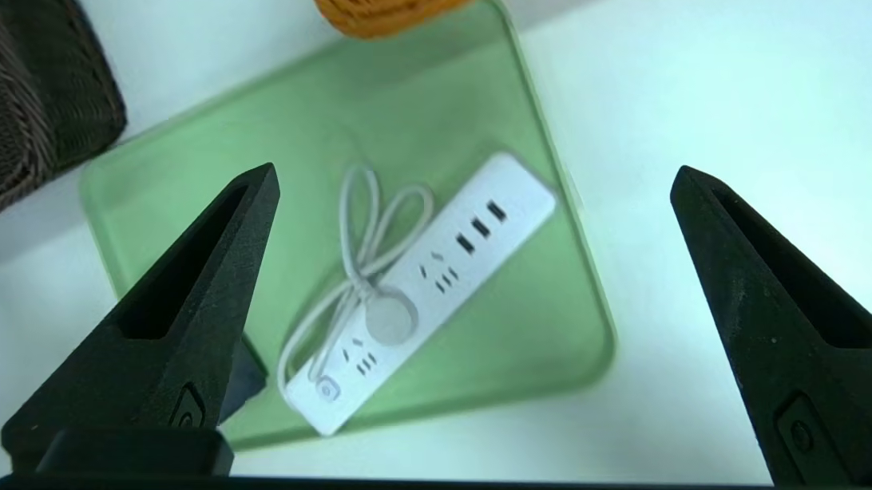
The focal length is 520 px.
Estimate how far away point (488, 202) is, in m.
0.308
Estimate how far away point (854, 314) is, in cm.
7.6
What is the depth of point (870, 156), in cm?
27.5
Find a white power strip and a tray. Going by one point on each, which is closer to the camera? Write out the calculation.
White power strip: at (500, 207), depth ≈ 30.7 cm
Tray: at (408, 104), depth ≈ 34.9 cm
Depths: 30.7 < 34.9
Closer: white power strip
